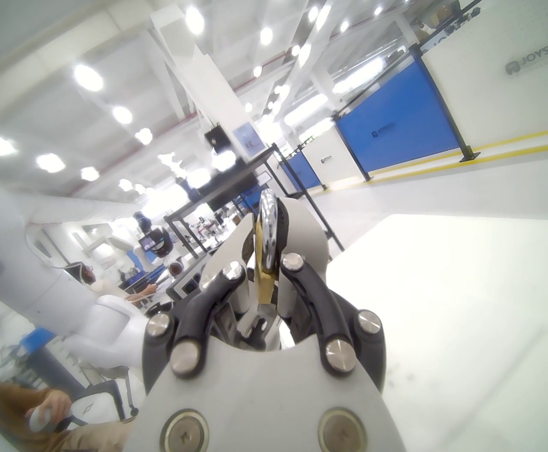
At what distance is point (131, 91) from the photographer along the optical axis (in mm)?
3766

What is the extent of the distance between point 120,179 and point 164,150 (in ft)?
4.994

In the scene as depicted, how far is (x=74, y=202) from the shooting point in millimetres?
5149

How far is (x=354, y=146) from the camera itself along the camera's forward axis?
126.91 inches

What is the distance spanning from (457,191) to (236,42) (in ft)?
15.356

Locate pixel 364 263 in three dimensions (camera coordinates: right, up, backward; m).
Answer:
(0.248, -0.130, -0.545)

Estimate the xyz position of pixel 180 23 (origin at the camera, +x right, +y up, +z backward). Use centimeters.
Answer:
(-124.8, 261.5, -265.3)

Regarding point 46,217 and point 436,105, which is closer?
point 436,105

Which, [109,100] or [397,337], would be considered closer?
[397,337]

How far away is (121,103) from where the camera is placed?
386.9cm

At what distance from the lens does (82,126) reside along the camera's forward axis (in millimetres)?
3783

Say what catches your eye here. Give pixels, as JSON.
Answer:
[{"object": "chrome shackle", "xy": [270, 221]}]

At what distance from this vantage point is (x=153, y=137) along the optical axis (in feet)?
17.163

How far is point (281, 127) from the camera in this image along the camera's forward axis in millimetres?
5988

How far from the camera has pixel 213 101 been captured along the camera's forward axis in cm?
322.3

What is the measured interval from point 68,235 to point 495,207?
766.6 centimetres

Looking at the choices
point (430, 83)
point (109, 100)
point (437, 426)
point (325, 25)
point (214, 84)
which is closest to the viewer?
point (437, 426)

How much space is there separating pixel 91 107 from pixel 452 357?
5339 millimetres
